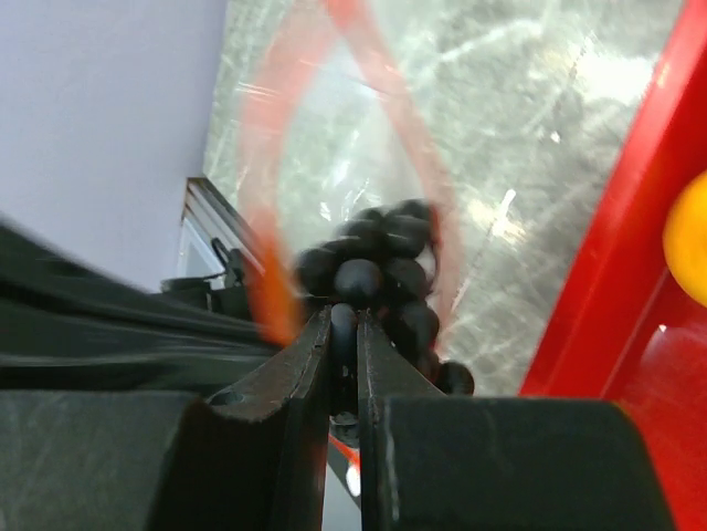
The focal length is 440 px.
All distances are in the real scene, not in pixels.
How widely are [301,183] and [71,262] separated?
355 mm

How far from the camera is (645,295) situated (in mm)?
226

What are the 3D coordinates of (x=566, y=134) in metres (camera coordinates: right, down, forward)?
(0.126, -0.080, 0.266)

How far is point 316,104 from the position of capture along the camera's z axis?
0.454 meters

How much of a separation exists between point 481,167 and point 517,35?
0.088m

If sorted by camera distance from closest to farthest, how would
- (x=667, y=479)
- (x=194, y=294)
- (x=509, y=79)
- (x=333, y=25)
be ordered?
(x=667, y=479) → (x=509, y=79) → (x=333, y=25) → (x=194, y=294)

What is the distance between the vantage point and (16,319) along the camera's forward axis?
12.5cm

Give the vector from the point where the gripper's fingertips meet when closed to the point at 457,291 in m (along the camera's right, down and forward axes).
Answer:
(0.080, 0.003, 0.189)

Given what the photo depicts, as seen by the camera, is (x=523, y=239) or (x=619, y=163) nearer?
(x=619, y=163)

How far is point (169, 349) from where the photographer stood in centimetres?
14.5

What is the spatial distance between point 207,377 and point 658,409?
0.777 ft

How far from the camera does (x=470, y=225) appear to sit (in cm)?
32.5

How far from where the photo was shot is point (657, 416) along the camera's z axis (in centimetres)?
23.7

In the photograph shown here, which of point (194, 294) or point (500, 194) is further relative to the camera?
point (194, 294)

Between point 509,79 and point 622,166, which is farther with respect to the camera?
point 509,79

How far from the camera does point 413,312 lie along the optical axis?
149 millimetres

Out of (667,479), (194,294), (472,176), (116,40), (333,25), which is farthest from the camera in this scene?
(116,40)

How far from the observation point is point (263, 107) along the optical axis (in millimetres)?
536

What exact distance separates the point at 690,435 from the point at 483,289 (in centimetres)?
14.5

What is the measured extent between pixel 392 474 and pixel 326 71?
1.507 ft

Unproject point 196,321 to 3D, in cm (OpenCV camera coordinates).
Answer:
(-5.9, 2.1, 15.4)

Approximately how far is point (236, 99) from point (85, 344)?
1.723 feet

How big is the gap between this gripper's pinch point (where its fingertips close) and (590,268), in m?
0.114

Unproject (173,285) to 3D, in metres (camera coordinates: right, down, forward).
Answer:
(-0.205, 0.025, 0.472)

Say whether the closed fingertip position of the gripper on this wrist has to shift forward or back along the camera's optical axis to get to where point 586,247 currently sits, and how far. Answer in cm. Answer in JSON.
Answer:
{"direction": "forward", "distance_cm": 4.0}

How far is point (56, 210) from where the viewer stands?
629 millimetres

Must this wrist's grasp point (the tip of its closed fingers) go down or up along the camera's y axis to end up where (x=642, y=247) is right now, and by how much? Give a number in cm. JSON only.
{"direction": "up", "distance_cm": 2.6}
